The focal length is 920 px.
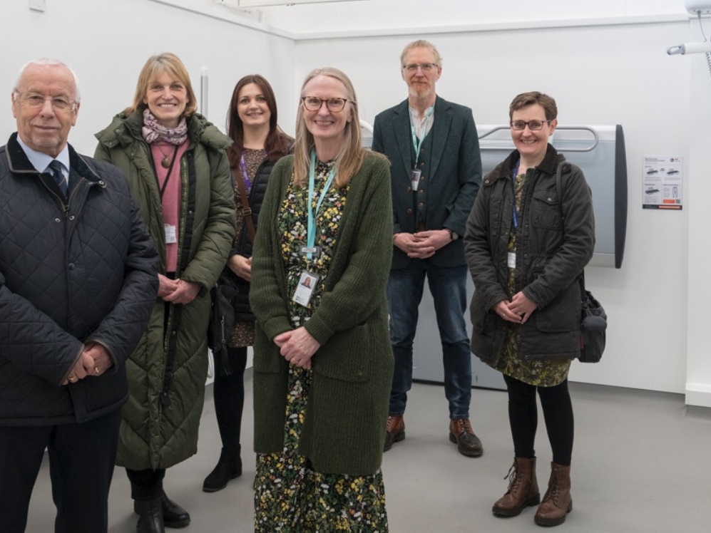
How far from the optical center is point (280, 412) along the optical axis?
7.92 ft

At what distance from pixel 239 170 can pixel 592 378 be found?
272 centimetres

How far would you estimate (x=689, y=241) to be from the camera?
4641mm

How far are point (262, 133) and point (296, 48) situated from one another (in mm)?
2596

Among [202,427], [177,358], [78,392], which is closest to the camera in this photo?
[78,392]

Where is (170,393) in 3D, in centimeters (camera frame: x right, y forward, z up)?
(-57, 279, -39)

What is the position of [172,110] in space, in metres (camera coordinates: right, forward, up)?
(-0.57, 2.82, 0.49)

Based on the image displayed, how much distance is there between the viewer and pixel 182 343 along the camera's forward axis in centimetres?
284

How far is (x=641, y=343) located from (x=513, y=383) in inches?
82.7

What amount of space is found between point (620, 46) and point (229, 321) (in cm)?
293

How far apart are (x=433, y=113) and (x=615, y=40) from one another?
1563 millimetres

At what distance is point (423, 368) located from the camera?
5185 mm

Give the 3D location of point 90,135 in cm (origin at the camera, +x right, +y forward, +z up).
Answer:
(-109, 369, 54)

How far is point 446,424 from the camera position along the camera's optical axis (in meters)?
4.37

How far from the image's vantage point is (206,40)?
4567mm

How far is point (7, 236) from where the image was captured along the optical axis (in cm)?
198

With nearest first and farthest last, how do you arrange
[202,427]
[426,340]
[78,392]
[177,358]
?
[78,392], [177,358], [202,427], [426,340]

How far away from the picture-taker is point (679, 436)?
4.30 m

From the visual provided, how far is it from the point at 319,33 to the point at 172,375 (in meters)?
3.31

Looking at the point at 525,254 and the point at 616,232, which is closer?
the point at 525,254

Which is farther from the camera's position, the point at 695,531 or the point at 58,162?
the point at 695,531

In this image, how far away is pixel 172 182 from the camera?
9.27ft

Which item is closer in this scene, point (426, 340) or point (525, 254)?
point (525, 254)
